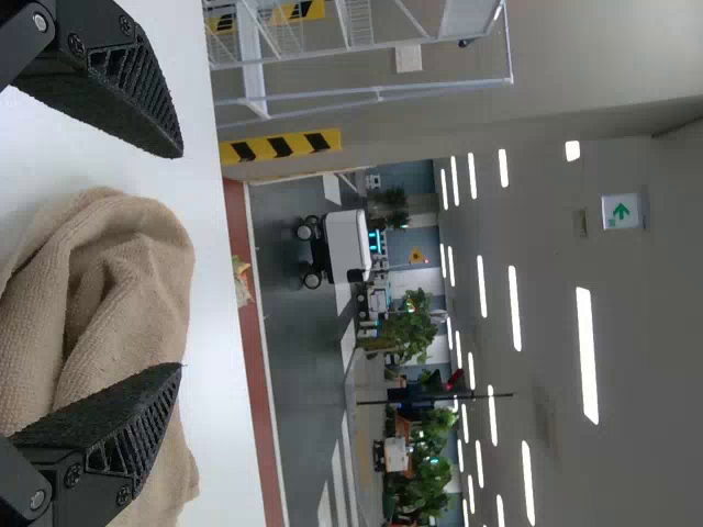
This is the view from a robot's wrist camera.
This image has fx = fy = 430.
Identify the one closer to the camera: point (248, 197) or point (702, 107).
point (702, 107)
From the camera, how far is point (629, 257)? Round it.
3.1 m
camera-to-point (297, 44) minus camera-to-point (54, 255)? Round it.
1.9 m
Work out which of point (300, 209) and point (454, 238) is closer to the camera.
point (300, 209)
Quick check: how far is point (297, 44) from point (454, 238)? Round it.
7.6 m
